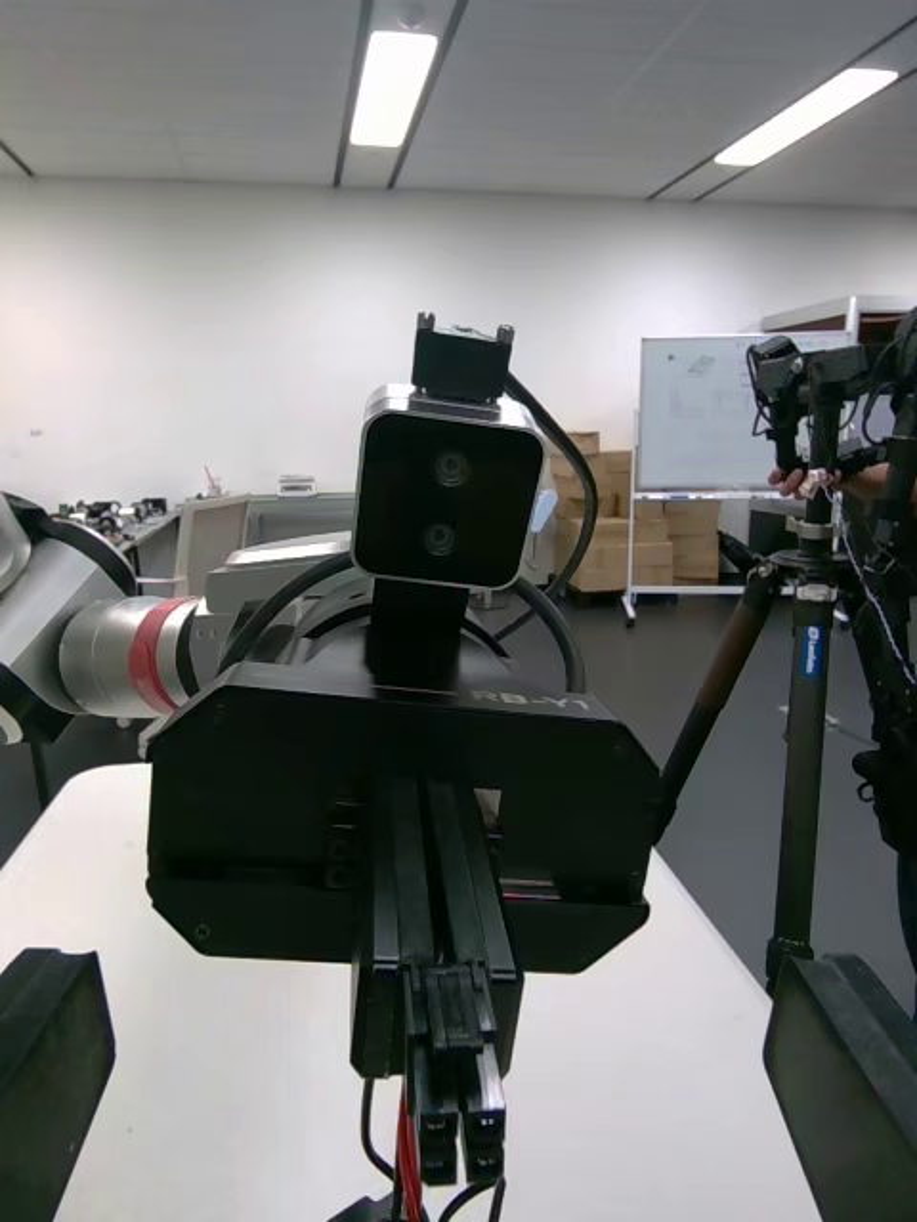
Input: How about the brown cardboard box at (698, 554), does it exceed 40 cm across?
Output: No.
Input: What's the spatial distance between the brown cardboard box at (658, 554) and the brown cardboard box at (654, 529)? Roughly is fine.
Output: 17 cm.
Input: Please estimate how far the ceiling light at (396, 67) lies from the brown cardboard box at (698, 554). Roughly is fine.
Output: 327 cm.
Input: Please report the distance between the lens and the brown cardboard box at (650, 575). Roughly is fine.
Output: 498 cm.
